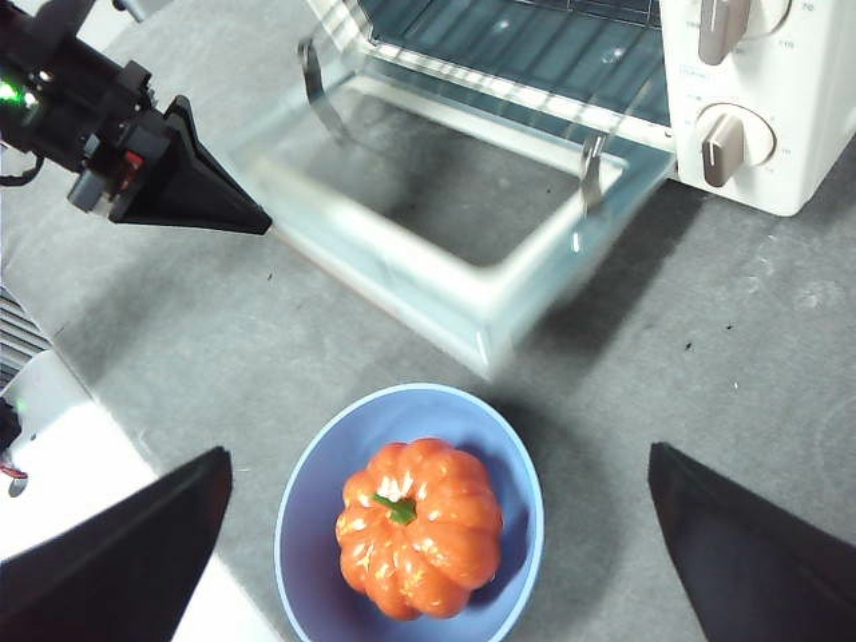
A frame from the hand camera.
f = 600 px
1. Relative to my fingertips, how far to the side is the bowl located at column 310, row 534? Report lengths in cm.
6.6 to the left
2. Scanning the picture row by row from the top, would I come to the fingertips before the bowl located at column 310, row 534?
Yes
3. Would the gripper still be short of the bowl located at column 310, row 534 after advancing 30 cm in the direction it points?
No
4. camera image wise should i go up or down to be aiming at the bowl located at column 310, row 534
down
